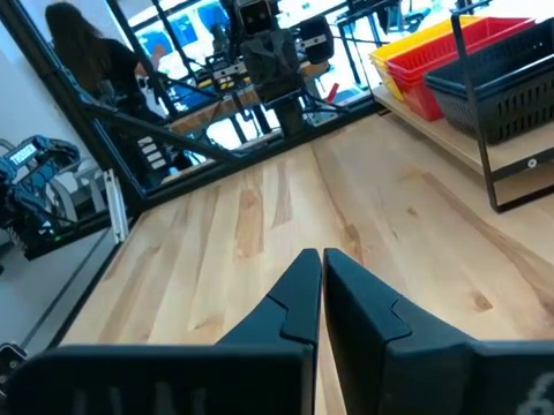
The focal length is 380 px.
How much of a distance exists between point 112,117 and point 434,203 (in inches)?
24.67

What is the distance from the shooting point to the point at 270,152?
2.487 feet

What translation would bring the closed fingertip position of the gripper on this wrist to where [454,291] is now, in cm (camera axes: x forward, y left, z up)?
(18.0, -12.4, -4.7)

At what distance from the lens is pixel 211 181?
78.5 centimetres

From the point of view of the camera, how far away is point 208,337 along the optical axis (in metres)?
0.367

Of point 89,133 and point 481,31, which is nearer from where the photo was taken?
point 481,31

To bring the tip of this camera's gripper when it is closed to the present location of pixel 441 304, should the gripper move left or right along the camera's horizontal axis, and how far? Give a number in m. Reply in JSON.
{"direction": "right", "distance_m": 0.111}

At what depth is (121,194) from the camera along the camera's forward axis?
0.765 metres

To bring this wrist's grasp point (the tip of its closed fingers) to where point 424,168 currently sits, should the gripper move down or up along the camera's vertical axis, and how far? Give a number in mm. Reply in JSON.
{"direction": "up", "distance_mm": 67}

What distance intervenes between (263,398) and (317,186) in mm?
522

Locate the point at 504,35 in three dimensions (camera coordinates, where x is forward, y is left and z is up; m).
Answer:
(0.396, -0.249, 0.188)

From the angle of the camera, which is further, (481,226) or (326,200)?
(326,200)

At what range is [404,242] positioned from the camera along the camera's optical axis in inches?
14.27

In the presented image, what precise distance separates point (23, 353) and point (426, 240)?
451mm

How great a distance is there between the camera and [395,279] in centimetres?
32.5

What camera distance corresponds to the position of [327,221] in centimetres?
45.8

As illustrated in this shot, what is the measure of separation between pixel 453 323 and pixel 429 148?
305 mm

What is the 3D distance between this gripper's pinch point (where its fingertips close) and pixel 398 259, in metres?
0.258

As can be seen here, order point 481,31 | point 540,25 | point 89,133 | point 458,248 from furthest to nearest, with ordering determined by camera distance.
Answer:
point 89,133 > point 481,31 > point 540,25 > point 458,248

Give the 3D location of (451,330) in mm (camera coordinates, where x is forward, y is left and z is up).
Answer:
(63, -30, -21)

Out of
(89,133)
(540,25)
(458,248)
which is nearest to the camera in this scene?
(458,248)

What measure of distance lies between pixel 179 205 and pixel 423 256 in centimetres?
52.1

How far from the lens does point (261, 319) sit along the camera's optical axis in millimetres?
66

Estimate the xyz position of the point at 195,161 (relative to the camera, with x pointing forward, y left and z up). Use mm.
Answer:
(838, 179, 101)

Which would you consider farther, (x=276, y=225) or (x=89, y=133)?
(x=89, y=133)

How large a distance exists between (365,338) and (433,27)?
64.0 cm

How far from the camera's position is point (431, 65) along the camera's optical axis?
435mm
